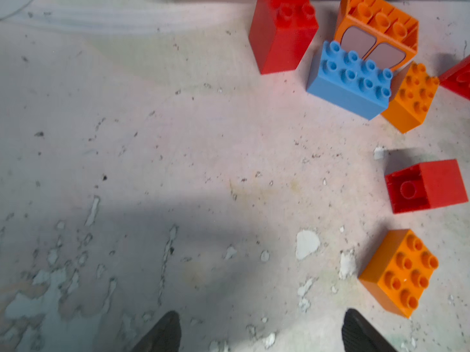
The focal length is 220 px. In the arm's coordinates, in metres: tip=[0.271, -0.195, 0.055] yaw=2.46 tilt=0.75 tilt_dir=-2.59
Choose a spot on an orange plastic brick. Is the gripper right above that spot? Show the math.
Orange plastic brick: pixel (400, 268)
Where the gripper would land: (240, 292)
Gap right in the image ≈ 0.106 m
Gap up in the image ≈ 0.011 m
Image right, in the arm's axes = (cos(yaw), sin(yaw)) = (cos(2.46), sin(2.46)) = (-0.777, 0.630)
Image up, in the arm's axes = (-sin(yaw), cos(yaw)) = (-0.630, -0.777)
Move = gap right × image right + gap up × image up = 0.106 × (-0.777, 0.630) + 0.011 × (-0.630, -0.777) = (-0.089, 0.058) m
New position = tip + move = (0.271, -0.195) + (-0.089, 0.058) = (0.182, -0.137) m
Length of the move = √((-0.089)² + 0.058²) = 0.106 m
Lined up (within 0.02 m)? 0.106 ≥ 0.02, so no
